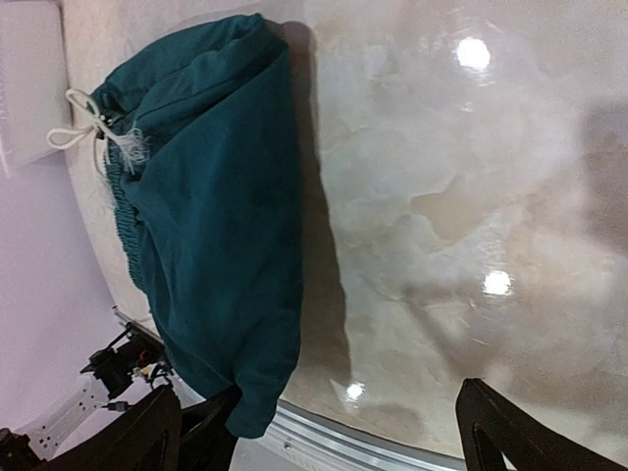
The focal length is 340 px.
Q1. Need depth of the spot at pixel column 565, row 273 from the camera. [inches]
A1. The depth is 4.7 in.

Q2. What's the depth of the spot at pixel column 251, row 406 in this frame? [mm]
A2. The spot at pixel column 251, row 406 sits about 188 mm away.

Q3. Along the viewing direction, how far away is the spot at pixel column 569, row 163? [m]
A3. Its depth is about 0.106 m.

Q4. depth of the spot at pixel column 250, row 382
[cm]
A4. 18.9 cm from the camera.

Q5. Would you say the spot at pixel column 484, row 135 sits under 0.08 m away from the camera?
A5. Nope

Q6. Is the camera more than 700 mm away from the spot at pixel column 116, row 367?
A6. Nope

